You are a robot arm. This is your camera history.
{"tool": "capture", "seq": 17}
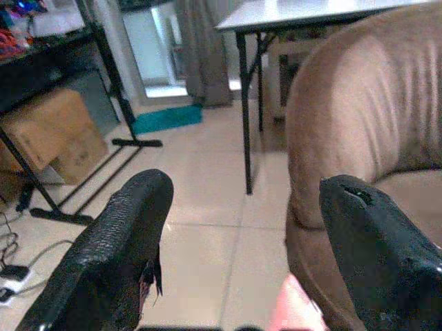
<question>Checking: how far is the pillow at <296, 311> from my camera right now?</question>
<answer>As far as I can tell, the pillow at <296, 311> is 55.9 cm from the camera.</answer>
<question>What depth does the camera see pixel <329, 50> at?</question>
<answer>From where the picture was taken, pixel <329, 50> is about 64.0 cm away.</answer>
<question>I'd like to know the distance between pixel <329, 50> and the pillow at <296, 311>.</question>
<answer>The pillow at <296, 311> lies at a distance from pixel <329, 50> of about 56.5 cm.</answer>
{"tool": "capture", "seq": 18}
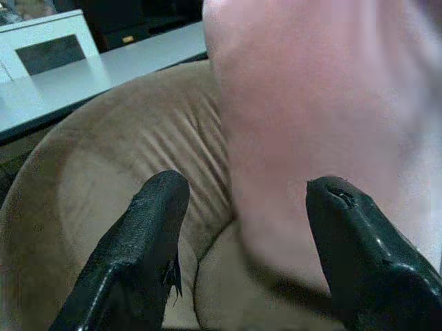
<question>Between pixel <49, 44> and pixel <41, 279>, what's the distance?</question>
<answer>The actual distance between pixel <49, 44> and pixel <41, 279> is close to 108.0 cm.</answer>
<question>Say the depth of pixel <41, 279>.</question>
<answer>Along the camera's viewing axis, pixel <41, 279> is 32.8 cm out.</answer>
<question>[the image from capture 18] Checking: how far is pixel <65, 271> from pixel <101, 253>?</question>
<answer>The distance separating pixel <65, 271> and pixel <101, 253> is roughly 33.8 cm.</answer>
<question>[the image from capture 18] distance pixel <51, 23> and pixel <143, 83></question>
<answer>Pixel <143, 83> lies at a distance from pixel <51, 23> of about 76.1 cm.</answer>
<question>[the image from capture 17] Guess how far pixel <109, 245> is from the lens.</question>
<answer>The range from the camera to pixel <109, 245> is 6.2 cm.</answer>
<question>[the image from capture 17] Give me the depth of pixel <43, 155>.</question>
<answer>The photo places pixel <43, 155> at a depth of 131.5 cm.</answer>
